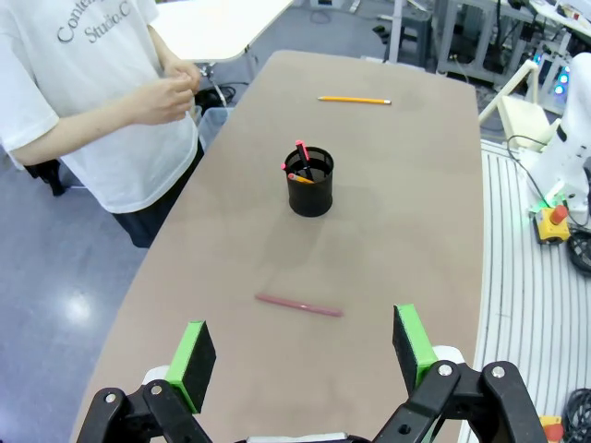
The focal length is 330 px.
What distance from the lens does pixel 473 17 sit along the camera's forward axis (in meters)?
2.069

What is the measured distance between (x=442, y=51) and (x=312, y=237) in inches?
88.33

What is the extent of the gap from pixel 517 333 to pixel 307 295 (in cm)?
47.8

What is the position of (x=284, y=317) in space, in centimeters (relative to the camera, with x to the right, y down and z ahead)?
(-2.2, 14.4, 51.9)

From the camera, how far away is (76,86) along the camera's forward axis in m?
0.481

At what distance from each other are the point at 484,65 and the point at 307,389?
8.587 ft

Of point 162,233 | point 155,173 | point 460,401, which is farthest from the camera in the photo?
point 155,173

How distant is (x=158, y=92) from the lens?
52.5 cm

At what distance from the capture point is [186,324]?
520 millimetres

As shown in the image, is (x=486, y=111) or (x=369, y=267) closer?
(x=369, y=267)

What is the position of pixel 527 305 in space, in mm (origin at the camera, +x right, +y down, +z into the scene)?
(521, 177, 624)

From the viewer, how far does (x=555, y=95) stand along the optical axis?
2082 millimetres

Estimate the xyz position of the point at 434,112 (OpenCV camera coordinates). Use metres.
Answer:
(0.337, -0.286, 0.753)

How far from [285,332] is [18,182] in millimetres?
2844

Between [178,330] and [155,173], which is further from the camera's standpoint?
[155,173]

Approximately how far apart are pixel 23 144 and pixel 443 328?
2.543 ft

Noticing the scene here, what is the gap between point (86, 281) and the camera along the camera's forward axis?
1.605 metres

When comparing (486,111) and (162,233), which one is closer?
(162,233)

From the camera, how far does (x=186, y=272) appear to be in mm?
568

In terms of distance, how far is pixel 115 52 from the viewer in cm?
52.4

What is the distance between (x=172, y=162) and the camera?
2.528 ft

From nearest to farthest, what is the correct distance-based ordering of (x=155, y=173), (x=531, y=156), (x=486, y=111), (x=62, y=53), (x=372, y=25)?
(x=62, y=53) < (x=155, y=173) < (x=531, y=156) < (x=486, y=111) < (x=372, y=25)

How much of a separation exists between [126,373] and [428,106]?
0.876m
